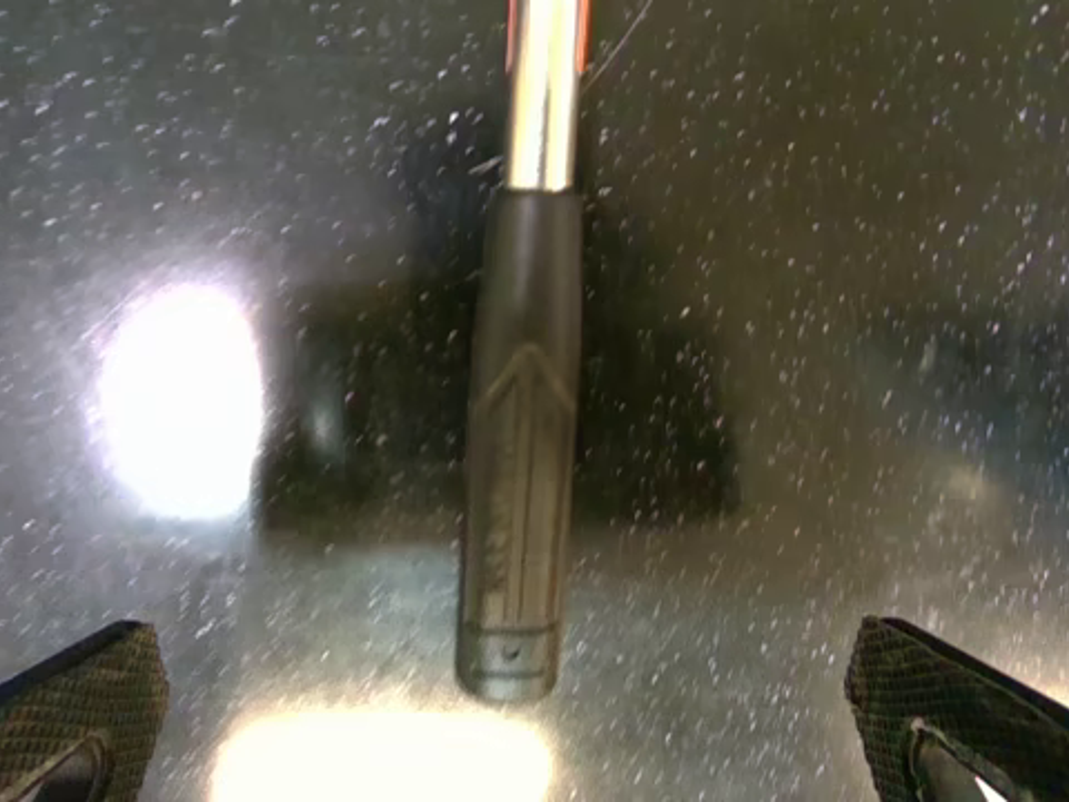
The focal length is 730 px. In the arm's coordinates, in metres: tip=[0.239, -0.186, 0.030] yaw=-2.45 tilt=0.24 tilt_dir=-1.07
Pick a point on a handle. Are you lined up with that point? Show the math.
Handle: at (522, 491)
Spot straight below the gripper: (506, 583)
Error right in the picture ≈ 0.002 m
Error up in the picture ≈ 0.015 m
Picture right, in the arm's axes = (cos(yaw), sin(yaw)) = (cos(-2.45), sin(-2.45)) = (-0.770, -0.638)
Picture up, in the arm's axes = (-sin(yaw), cos(yaw)) = (0.638, -0.770)
Move = error right × picture right + error up × picture up = 0.002 × (-0.770, -0.638) + 0.015 × (0.638, -0.770) = (0.008, -0.013) m
Target = tip + move = (0.239, -0.186) + (0.008, -0.013) = (0.247, -0.199) m
Distance to move = √(0.008² + (-0.013)²) = 0.015 m
Lined up (within 0.02 m)? 0.015 < 0.02, so yes
